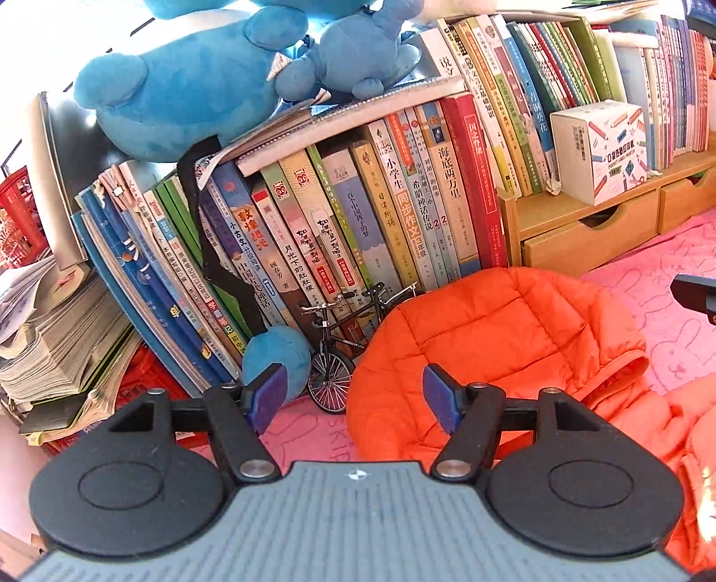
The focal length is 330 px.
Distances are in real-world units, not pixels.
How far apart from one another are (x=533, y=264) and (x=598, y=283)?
9.7cm

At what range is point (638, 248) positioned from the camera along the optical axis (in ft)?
1.025

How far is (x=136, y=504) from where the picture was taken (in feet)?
0.135

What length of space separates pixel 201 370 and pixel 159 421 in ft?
0.871

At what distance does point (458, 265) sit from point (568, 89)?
0.260 meters

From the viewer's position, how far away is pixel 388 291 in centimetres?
35.5

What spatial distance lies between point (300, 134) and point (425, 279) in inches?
7.65

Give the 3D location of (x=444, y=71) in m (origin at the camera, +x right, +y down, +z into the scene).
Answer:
(0.085, -0.212, 0.266)

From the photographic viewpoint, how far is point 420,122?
26.3 centimetres

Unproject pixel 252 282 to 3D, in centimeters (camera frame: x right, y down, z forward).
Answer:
(-9.9, -0.8, 30.7)

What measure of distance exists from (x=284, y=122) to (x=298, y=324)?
19.4 cm

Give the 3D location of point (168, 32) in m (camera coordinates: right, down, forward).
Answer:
(-0.151, -0.206, 0.175)

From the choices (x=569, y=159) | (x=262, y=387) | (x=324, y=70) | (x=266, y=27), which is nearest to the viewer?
(x=262, y=387)

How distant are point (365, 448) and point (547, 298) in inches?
7.81

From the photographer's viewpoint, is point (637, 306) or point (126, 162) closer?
point (126, 162)

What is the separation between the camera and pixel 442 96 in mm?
238

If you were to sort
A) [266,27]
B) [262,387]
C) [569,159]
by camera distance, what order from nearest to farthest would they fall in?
[262,387]
[266,27]
[569,159]

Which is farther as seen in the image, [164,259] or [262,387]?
[164,259]

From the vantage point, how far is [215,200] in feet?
0.827

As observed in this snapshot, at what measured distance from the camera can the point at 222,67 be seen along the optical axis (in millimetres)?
197

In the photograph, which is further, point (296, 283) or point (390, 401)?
point (296, 283)

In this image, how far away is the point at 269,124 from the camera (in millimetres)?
227

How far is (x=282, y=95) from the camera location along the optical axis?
24.4cm
